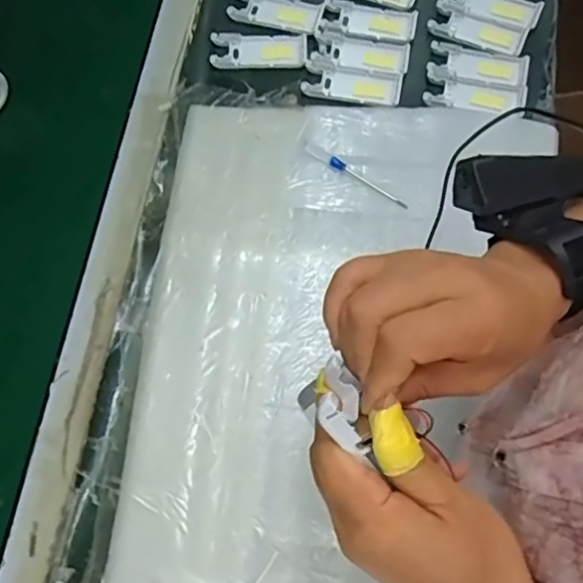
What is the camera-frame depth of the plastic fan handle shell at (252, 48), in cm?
64.9
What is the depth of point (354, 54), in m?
0.648
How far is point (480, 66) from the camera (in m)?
0.636
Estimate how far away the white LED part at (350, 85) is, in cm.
63.9
